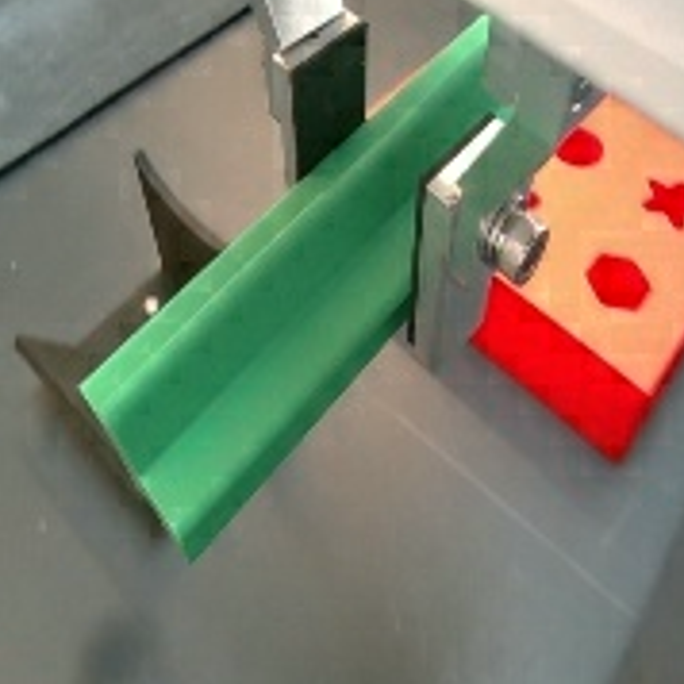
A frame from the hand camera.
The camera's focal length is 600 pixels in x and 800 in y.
Less than 30cm from the camera: is that where point column 190, row 159 is? -> no
How far back from the lens is point column 128, row 647? -> ~28.7cm
Depth check: is point column 5, row 178 in front of point column 443, row 655 from the camera's point of view? -> no
is point column 682, row 666 behind point column 528, row 167 depth-wise -> yes
Compute the norm of the vector from point column 5, row 178 to point column 443, row 655. -> ~42.8cm
How far is point column 263, row 439 from me, looking through this camera? -> ~12.0cm
How far is point column 682, row 666 to point column 128, row 647? -> ~25.2cm
